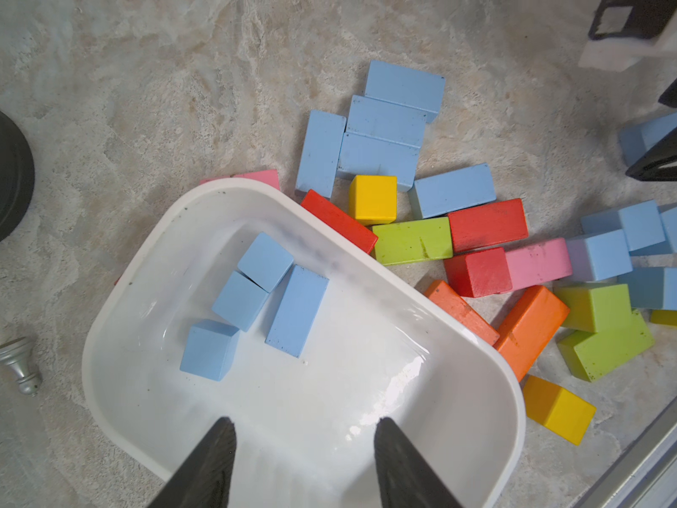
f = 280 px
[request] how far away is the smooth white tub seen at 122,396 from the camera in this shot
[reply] Approximately 154 millimeters
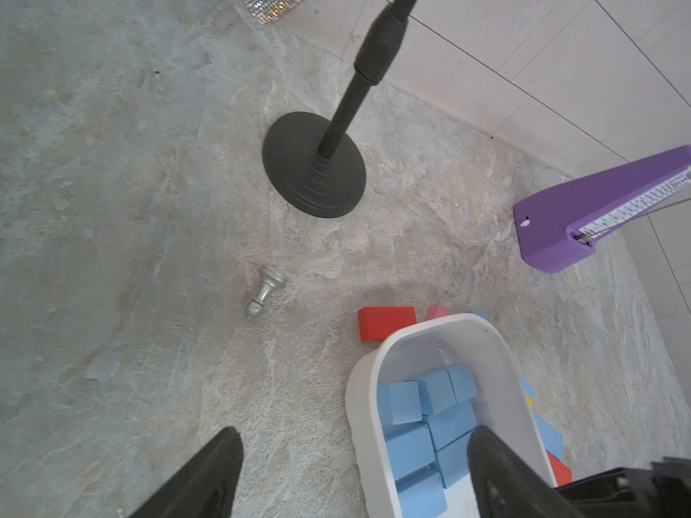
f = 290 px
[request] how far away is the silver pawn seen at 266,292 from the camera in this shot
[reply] Approximately 230 millimeters
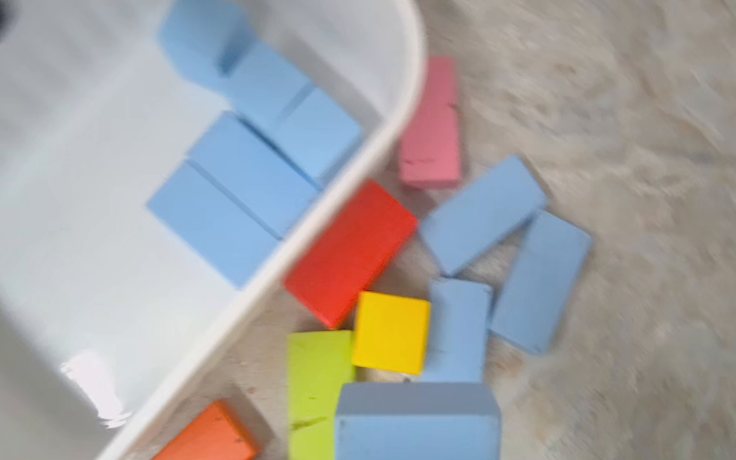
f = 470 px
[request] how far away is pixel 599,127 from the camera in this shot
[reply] Approximately 252 millimeters
